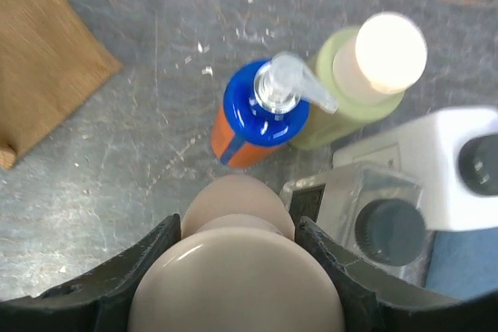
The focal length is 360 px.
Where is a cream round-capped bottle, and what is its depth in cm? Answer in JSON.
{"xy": [366, 64], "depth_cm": 21.0}
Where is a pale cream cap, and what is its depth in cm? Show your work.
Position in the image: (391, 45)
Opposite edges: (369, 19), (412, 83)
Size in the image = sqrt((412 - 369)^2 + (83 - 19)^2) = 77 px
True size ≈ 4.7 cm
Depth = focal length * true size / size in the image = 360 * 4.7 / 77 = 22.0 cm
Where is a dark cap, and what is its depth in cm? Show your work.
Position in the image: (391, 229)
Opposite edges: (356, 223), (423, 238)
Size in the image = sqrt((423 - 356)^2 + (238 - 223)^2) = 69 px
True size ≈ 3.4 cm
Depth = focal length * true size / size in the image = 360 * 3.4 / 69 = 17.7 cm
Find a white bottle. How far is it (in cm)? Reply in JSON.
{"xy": [470, 166], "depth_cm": 19.5}
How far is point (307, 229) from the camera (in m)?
0.127
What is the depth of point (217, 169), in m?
0.348
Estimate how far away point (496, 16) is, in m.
0.412
